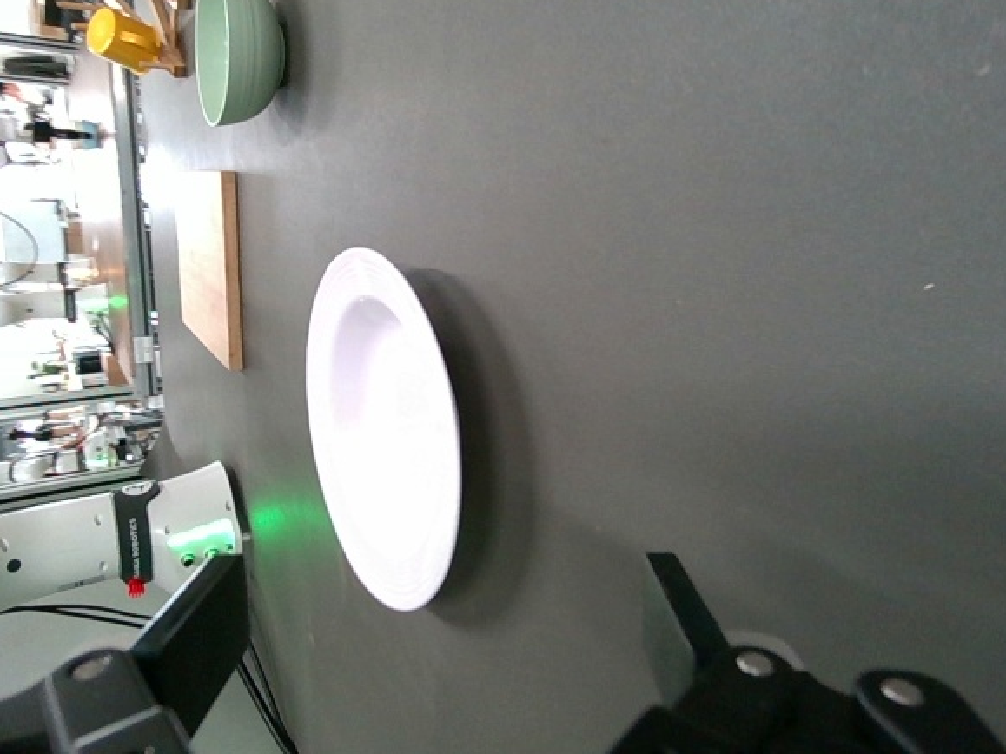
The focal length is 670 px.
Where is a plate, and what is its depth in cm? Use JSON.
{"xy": [381, 426], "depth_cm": 45.5}
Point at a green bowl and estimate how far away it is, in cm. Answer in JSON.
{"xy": [238, 40], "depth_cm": 53.7}
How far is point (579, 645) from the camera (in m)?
0.311
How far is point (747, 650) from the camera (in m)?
0.107
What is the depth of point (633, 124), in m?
0.257
